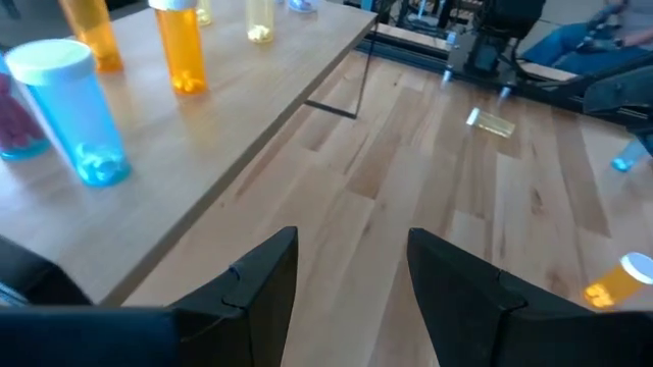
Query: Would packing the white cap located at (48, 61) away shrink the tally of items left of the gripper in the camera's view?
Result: yes
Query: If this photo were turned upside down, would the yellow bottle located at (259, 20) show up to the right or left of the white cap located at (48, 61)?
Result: left
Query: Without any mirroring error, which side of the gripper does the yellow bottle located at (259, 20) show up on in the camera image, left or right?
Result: left
